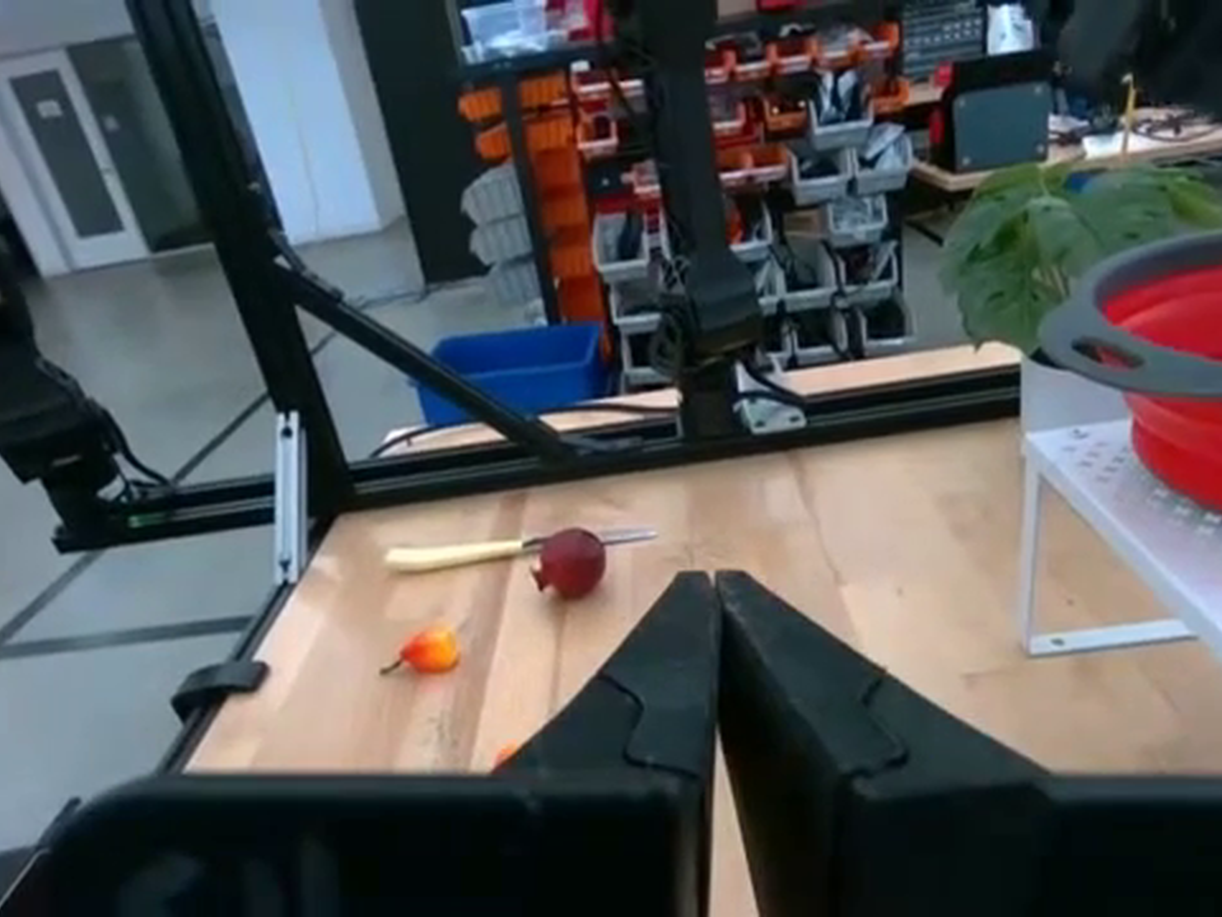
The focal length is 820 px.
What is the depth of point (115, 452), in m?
0.785
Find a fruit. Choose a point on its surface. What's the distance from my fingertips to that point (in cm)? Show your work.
Where the fingertips would meet: pixel (705, 602), depth ≈ 10.9 cm
Fruit: pixel (568, 569), depth ≈ 57.5 cm
Ahead = object depth - fingertip depth = 57.5 - 10.9 = 46.6 cm
Right of the fingertips ≈ -5.0 cm
Down from the fingertips ≈ 5.6 cm
Straight-line distance = sqrt(ahead^2 + right^2 + down^2) = sqrt(46.6^2 + (-5.0)^2 + 5.6^2) = 47.2 cm
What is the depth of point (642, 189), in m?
2.469
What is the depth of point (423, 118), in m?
3.939
